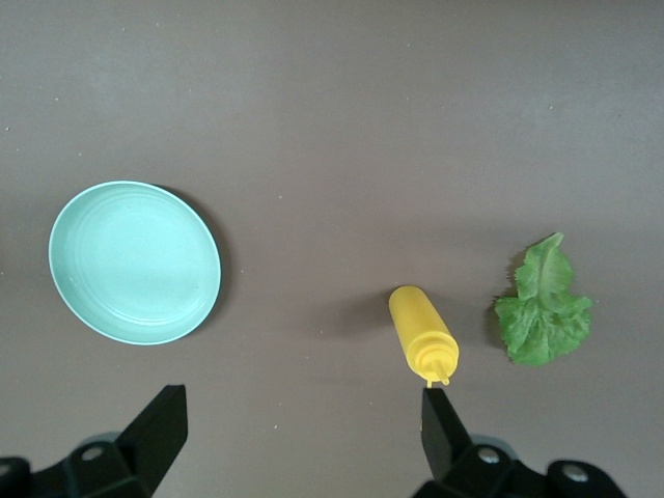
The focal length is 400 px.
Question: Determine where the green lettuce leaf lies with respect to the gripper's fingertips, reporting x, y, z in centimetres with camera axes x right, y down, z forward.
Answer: (26.3, 0.9, 32.1)

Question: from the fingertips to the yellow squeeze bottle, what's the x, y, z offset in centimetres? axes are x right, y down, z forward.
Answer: (9.0, 1.5, 20.2)

